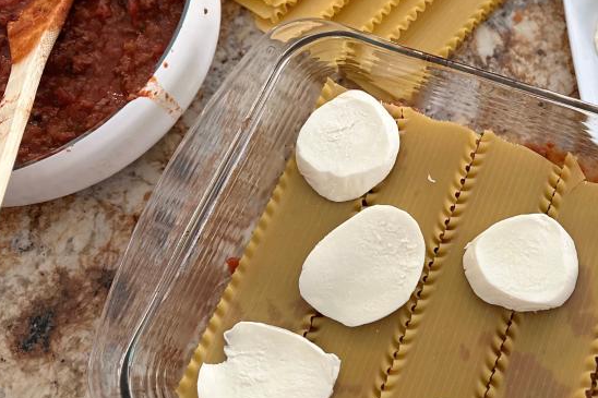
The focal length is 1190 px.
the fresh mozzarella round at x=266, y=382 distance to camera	59 cm.
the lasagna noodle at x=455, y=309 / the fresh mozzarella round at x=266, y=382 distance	10 cm.
